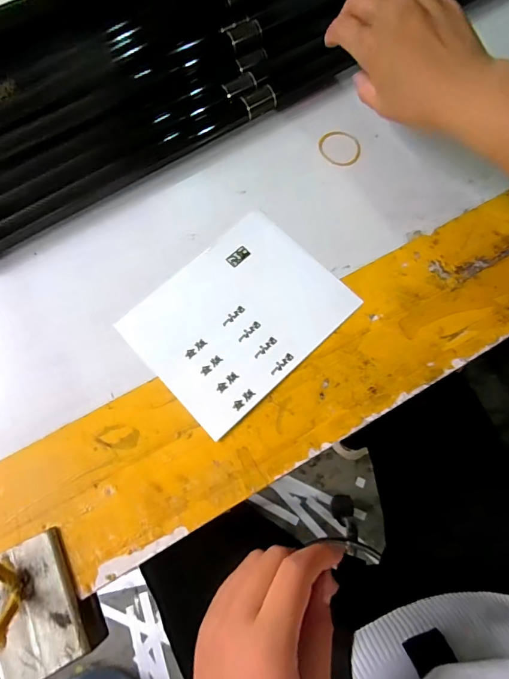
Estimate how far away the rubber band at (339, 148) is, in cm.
38.0
